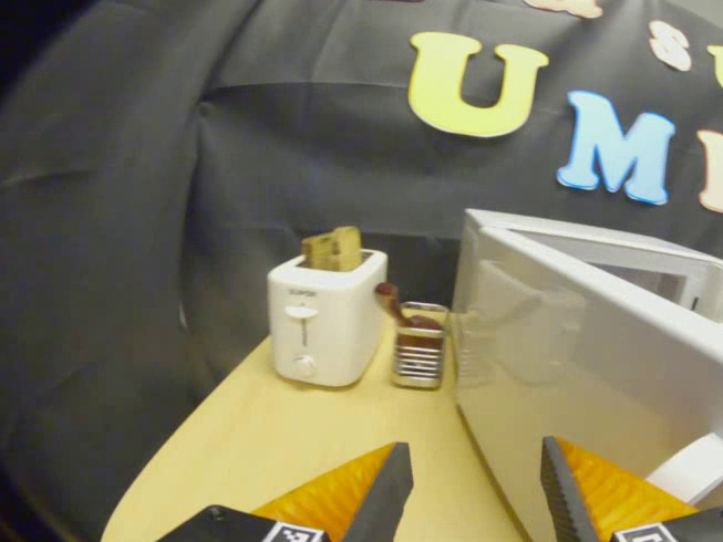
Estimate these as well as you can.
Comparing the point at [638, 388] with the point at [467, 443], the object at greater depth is the point at [467, 443].
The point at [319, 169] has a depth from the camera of 31 inches.
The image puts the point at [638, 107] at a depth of 26 inches.
